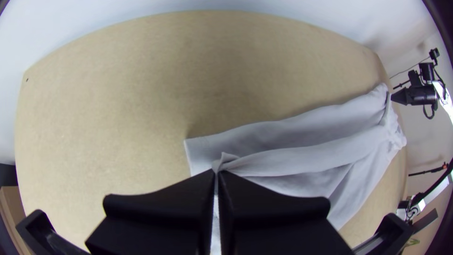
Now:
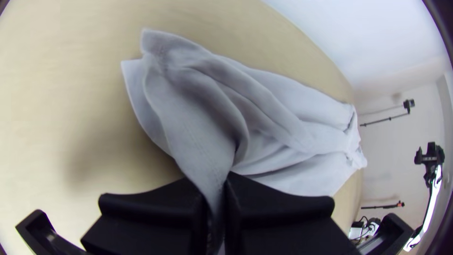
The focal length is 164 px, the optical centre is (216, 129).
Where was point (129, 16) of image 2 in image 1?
[139, 125]
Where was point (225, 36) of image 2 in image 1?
[234, 102]
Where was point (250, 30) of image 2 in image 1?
[258, 74]
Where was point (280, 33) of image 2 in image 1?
[290, 51]
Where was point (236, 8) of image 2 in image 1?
[236, 50]
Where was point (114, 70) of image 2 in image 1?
[152, 184]
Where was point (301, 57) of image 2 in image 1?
[319, 68]
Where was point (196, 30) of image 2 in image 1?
[204, 113]
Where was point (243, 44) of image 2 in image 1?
[254, 100]
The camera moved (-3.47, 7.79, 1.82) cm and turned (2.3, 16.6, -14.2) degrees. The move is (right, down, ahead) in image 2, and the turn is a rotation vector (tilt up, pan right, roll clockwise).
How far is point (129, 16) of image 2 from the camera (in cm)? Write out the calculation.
Match in image 1: (139, 125)
Lens distortion: too large to triangulate
Depth by eye ≈ 10.2 cm
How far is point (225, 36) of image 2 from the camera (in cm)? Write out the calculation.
Match in image 1: (234, 102)
Lens distortion: too large to triangulate
Depth by eye ≈ 15.6 cm
